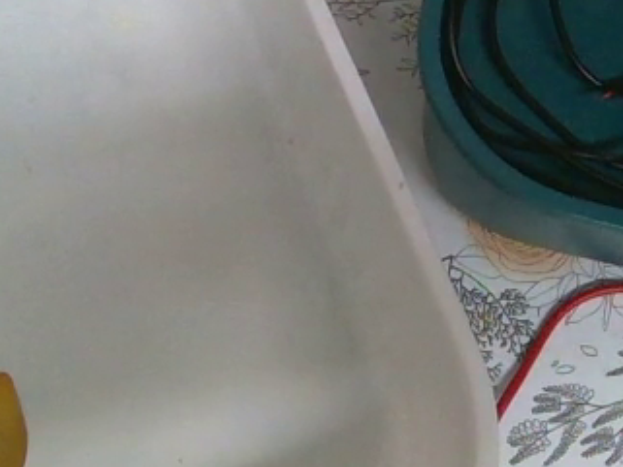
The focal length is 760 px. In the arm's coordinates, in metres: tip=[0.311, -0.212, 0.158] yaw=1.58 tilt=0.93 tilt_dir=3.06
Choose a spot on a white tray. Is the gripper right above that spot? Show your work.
White tray: pixel (59, 140)
Spot straight below the gripper: (321, 465)
Error right in the image ≈ -0.088 m
Error up in the image ≈ 0.099 m
Image right, in the arm's axes = (cos(yaw), sin(yaw)) = (cos(1.58), sin(1.58)) = (-0.009, 1.000)
Image up, in the arm's axes = (-sin(yaw), cos(yaw)) = (-1.000, -0.009)
Move = error right · image right + error up · image up = -0.088 · (-0.009, 1.000) + 0.099 · (-1.000, -0.009) = (-0.098, -0.089) m
New position = tip + move = (0.311, -0.212) + (-0.098, -0.089) = (0.213, -0.301) m
Length of the move = √((-0.098)² + (-0.089)²) = 0.132 m
Lined up (within 0.02 m)? 0.132 ≥ 0.02, so no
